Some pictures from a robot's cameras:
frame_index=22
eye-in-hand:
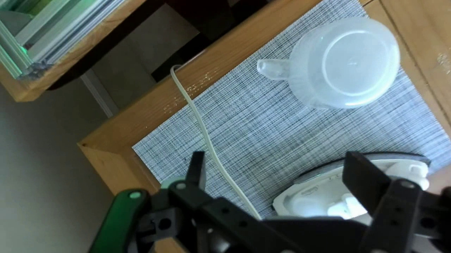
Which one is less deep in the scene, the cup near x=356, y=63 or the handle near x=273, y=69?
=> cup
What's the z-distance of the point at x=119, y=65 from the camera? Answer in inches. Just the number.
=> 43.6
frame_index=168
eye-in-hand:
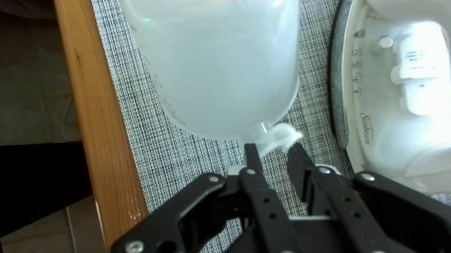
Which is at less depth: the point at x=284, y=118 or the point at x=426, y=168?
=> point at x=426, y=168
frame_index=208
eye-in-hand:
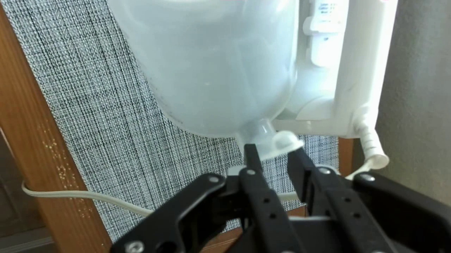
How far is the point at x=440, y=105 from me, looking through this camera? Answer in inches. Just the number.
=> 14.0
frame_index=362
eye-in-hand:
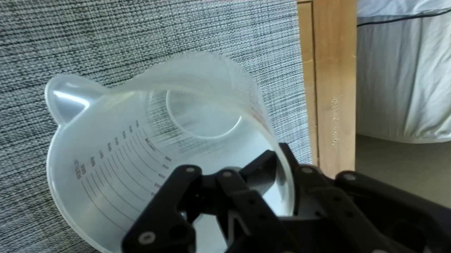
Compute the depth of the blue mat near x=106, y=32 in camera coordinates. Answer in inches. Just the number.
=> 7.9
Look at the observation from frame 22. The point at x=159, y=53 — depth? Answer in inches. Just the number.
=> 42.6
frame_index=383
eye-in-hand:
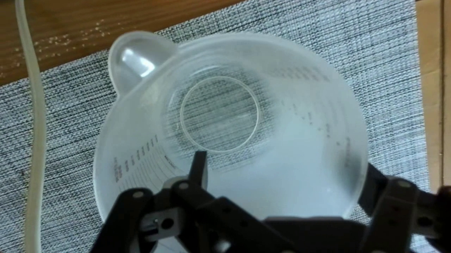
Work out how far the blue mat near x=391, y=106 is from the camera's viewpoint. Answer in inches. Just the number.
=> 9.5
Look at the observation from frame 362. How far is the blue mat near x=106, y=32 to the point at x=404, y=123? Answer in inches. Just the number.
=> 24.6
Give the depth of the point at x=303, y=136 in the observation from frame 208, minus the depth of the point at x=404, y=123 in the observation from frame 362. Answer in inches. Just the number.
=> -9.1
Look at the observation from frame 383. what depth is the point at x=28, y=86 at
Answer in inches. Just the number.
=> 8.2
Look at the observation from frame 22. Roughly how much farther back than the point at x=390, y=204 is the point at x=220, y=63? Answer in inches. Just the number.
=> 13.0
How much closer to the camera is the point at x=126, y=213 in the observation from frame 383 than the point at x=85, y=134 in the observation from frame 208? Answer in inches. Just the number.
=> 7.0
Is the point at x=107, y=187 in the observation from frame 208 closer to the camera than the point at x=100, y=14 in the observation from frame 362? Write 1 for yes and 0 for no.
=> 0
